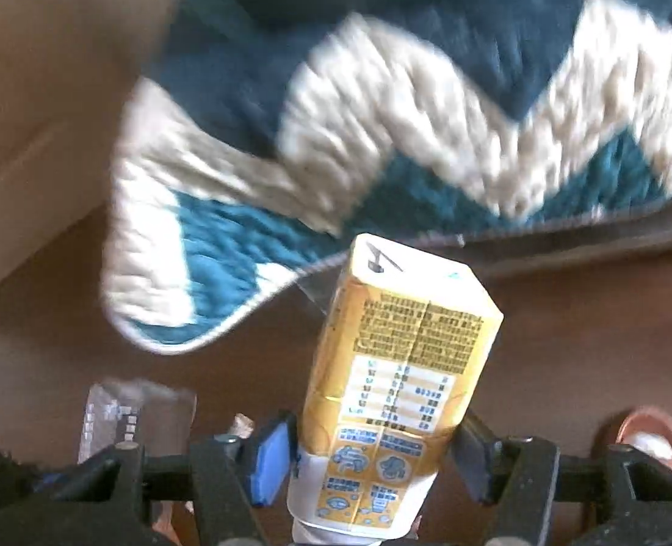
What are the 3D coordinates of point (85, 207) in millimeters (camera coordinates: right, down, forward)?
(-482, -134, 771)

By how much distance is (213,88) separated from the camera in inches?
8.87

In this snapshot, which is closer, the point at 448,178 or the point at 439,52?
the point at 439,52

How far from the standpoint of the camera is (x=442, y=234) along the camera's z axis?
1.007 feet

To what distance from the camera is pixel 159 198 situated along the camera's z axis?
250 mm

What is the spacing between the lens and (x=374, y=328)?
0.333ft

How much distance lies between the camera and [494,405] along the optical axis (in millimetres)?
467

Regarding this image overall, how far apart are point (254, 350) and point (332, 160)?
0.404m

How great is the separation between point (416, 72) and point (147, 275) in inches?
7.88

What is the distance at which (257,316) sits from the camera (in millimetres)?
611

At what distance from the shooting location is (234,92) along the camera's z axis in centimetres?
21.9

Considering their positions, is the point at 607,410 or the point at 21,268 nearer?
the point at 607,410

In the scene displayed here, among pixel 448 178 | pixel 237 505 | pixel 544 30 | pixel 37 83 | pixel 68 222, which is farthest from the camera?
pixel 68 222

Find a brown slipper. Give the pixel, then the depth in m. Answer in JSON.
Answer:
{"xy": [650, 436], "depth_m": 0.354}

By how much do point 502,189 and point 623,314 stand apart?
330mm

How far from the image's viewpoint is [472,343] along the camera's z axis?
0.100m

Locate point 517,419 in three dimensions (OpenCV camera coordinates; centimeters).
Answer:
(19.9, 16.0, 45.2)

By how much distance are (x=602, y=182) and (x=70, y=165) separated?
30.64 inches
